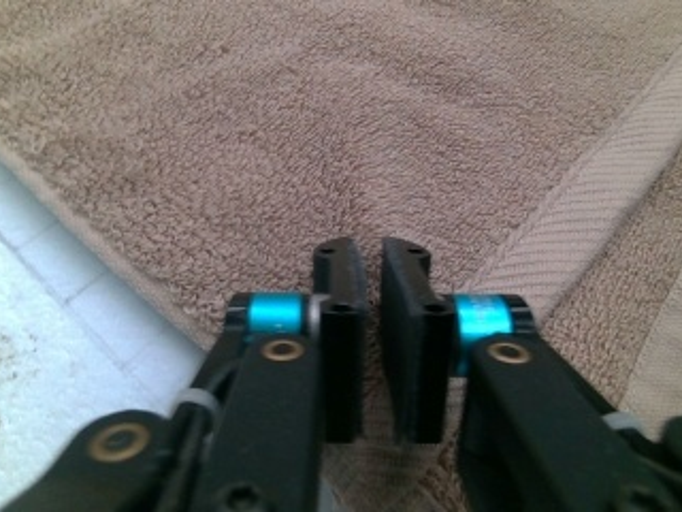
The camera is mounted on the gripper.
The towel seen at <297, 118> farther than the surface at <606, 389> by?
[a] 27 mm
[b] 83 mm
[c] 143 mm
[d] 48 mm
[d] 48 mm
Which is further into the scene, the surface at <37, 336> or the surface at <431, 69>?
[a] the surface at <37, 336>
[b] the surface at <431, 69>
[b] the surface at <431, 69>
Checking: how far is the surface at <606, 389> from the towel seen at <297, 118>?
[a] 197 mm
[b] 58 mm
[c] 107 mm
[c] 107 mm
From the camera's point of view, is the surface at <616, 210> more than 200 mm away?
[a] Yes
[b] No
[b] No
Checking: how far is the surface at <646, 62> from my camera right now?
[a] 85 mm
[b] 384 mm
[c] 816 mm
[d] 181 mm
[d] 181 mm
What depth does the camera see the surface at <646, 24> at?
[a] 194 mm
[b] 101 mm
[a] 194 mm
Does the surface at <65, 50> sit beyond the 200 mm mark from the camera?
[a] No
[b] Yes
[a] No
